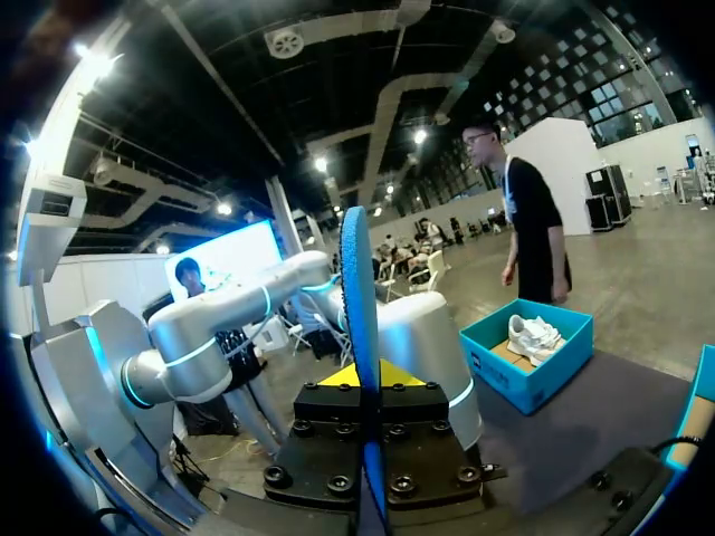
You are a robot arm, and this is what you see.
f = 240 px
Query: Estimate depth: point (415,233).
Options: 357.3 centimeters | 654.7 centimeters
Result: 654.7 centimeters
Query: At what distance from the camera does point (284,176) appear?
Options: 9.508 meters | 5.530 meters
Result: 5.530 meters
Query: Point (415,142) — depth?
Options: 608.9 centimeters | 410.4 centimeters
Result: 608.9 centimeters
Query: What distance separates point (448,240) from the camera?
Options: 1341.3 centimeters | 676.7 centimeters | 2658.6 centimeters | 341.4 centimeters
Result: 676.7 centimeters
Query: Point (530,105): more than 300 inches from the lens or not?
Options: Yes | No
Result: No
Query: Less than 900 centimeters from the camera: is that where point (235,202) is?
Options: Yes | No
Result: Yes
